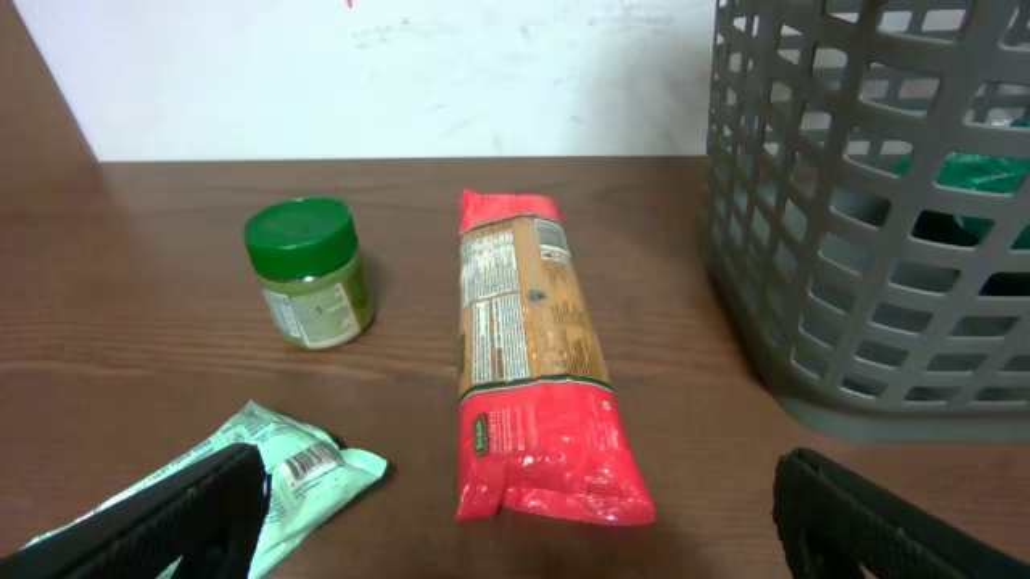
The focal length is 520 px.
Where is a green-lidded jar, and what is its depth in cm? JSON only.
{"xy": [298, 235], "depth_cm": 31.6}
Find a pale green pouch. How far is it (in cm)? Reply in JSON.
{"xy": [319, 473], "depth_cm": 24.0}
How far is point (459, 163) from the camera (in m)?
0.60
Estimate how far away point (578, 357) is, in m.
0.30
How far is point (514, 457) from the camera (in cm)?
24.7
